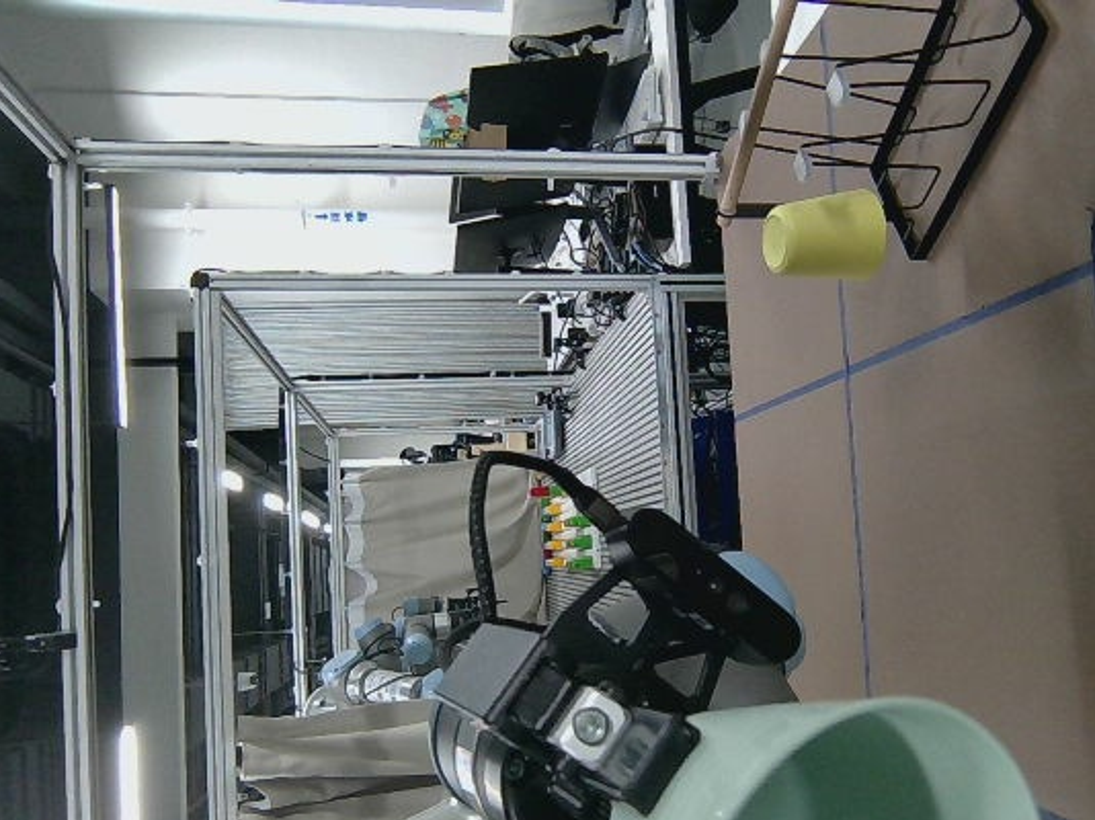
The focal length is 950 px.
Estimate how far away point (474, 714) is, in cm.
29.4
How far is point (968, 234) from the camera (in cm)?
79.5
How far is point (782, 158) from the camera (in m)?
1.172
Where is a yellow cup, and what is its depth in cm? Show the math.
Position in the image: (833, 234)
Edge pixels: (763, 233), (884, 233)
Size in the image = 884 - 763 = 121 px
Actual size ≈ 9.9 cm
Distance = focal length · actual size / size in the image = 950 · 9.9 / 121 = 77.7 cm
